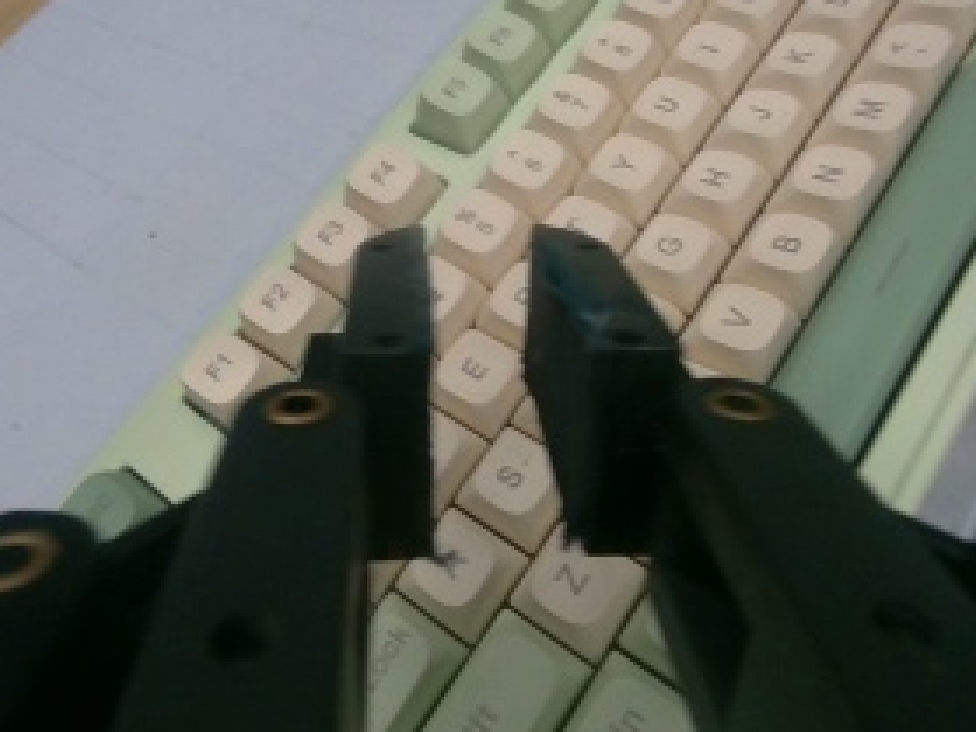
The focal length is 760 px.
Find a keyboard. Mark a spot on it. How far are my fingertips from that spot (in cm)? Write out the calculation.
Where the fingertips would meet: at (471, 311), depth ≈ 10.8 cm
Keyboard: at (806, 106), depth ≈ 16.2 cm
Forward = object depth - fingertip depth = 16.2 - 10.8 = 5.4 cm
Right of the fingertips ≈ 7.4 cm
Down from the fingertips ≈ -4.6 cm
Distance = sqrt(forward^2 + right^2 + down^2) = sqrt(5.4^2 + 7.4^2 + (-4.6)^2) = 10.3 cm
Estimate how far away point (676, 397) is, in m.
0.081
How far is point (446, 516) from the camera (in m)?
0.139
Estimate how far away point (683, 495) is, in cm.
7.9
